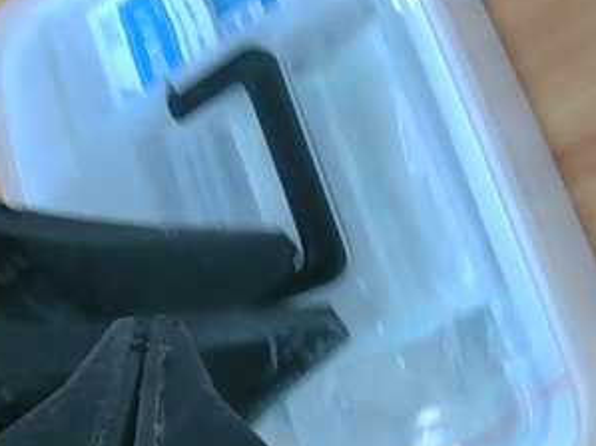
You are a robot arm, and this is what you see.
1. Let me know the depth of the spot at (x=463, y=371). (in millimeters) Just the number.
239
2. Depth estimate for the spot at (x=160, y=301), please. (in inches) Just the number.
9.3
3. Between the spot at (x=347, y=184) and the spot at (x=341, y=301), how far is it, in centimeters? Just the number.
3.4
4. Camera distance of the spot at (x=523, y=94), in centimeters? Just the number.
35.4
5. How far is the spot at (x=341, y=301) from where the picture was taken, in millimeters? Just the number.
255
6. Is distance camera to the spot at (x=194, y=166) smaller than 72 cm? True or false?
true
